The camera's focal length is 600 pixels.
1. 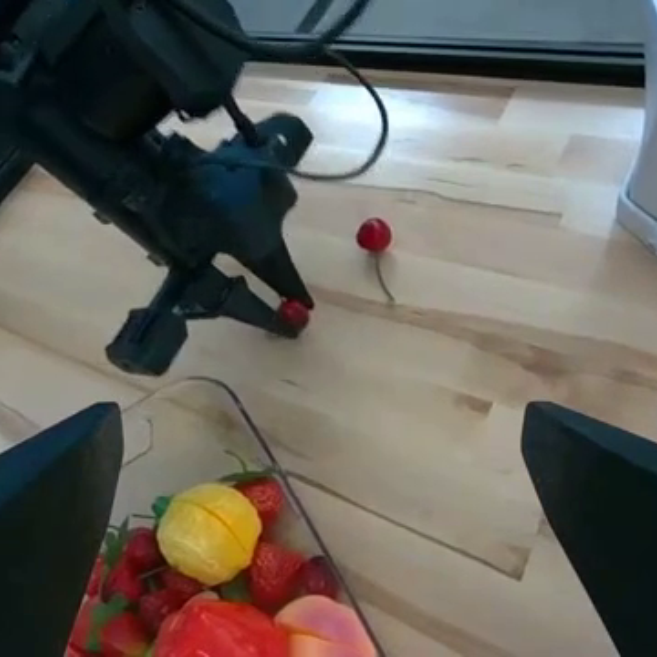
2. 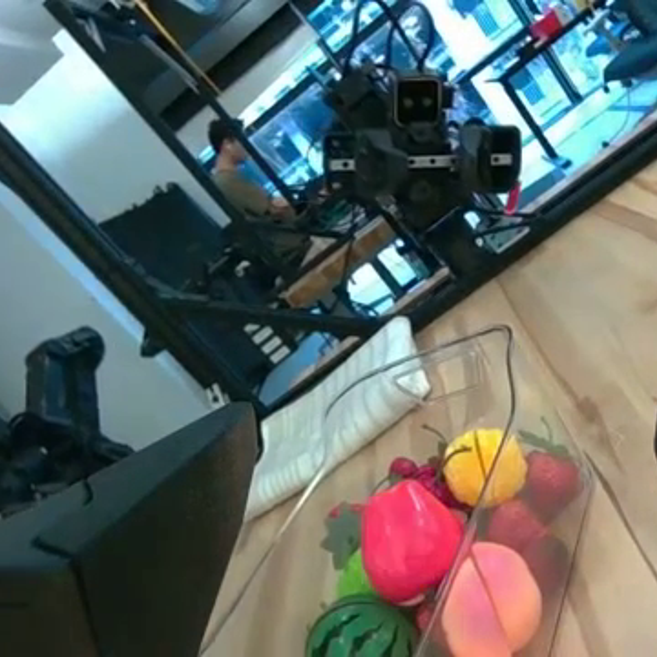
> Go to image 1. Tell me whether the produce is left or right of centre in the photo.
left
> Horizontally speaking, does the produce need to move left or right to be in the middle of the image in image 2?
left
